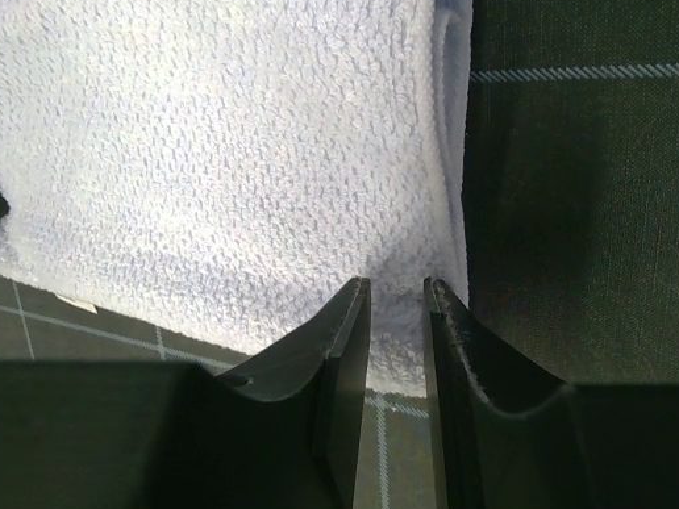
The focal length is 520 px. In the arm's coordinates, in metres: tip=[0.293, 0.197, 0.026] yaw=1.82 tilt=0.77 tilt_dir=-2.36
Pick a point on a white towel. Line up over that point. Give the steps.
White towel: pixel (223, 115)
Going straight down, the gripper lands at: (395, 294)
Offset right in the picture ≈ -0.054 m
Offset up in the picture ≈ 0.050 m
Picture right, in the arm's axes = (cos(yaw), sin(yaw)) = (cos(1.82), sin(1.82)) = (-0.247, 0.969)
Picture up, in the arm's axes = (-sin(yaw), cos(yaw)) = (-0.969, -0.247)
Move = offset right · picture right + offset up · picture up = -0.054 · (-0.247, 0.969) + 0.050 · (-0.969, -0.247) = (-0.035, -0.065) m
New position = tip + move = (0.293, 0.197) + (-0.035, -0.065) = (0.258, 0.132) m
Length of the move = √((-0.035)² + (-0.065)²) = 0.074 m
Already lined up (within 0.02 m)? 0.074 ≥ 0.02, so no
